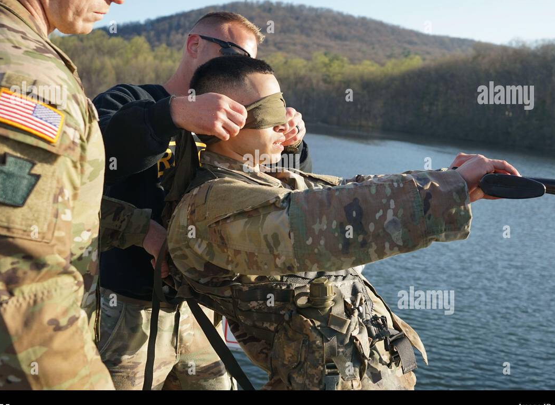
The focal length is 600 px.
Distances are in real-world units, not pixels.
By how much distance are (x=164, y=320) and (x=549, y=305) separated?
16.7m

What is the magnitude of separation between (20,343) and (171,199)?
118 centimetres

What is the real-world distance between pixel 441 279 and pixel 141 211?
55.8ft

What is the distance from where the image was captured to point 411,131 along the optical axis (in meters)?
78.3

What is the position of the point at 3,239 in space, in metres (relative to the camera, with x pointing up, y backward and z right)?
(-0.09, -1.41, -0.65)

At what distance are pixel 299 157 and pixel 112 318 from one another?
1383 mm

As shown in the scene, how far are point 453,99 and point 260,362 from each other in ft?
267

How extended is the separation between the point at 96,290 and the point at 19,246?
537 mm

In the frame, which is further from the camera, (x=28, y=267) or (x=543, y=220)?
(x=543, y=220)

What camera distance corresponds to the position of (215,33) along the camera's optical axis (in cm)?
362

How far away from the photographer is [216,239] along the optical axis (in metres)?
2.15

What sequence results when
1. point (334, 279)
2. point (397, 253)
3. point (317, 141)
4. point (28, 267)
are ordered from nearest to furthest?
point (28, 267)
point (397, 253)
point (334, 279)
point (317, 141)

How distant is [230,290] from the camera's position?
240cm

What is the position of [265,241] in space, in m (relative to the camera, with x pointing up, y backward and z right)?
(-0.13, -2.02, -0.04)

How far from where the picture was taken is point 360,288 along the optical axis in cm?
251

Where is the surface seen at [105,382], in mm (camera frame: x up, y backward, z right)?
(-499, -1682, -479)

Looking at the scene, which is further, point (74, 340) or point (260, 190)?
point (260, 190)

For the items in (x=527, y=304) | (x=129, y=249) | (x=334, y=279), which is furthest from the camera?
(x=527, y=304)

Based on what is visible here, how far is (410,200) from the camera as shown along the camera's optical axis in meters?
1.93

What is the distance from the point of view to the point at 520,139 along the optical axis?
64.8 m

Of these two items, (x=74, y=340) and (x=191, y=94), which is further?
(x=191, y=94)

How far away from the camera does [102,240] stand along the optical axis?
265cm

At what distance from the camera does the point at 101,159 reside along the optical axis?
1.74m
